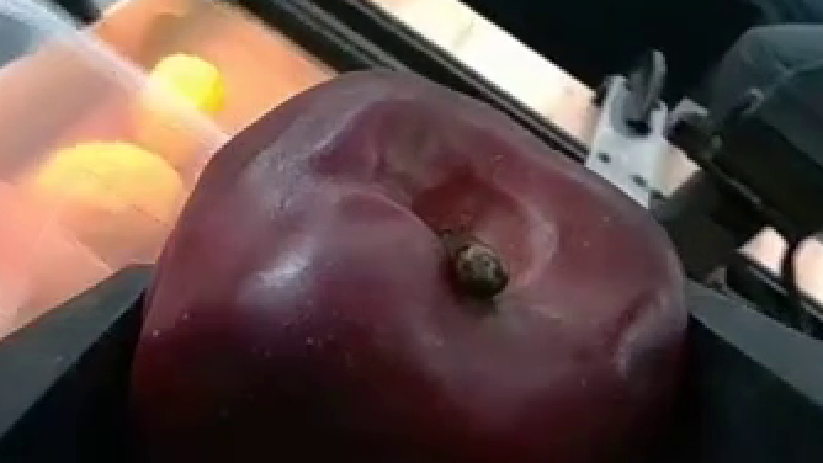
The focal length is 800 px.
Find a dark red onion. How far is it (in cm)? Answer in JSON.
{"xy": [407, 338], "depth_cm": 7.5}
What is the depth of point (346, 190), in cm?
8.5
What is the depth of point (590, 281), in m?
0.084
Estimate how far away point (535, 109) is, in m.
0.624
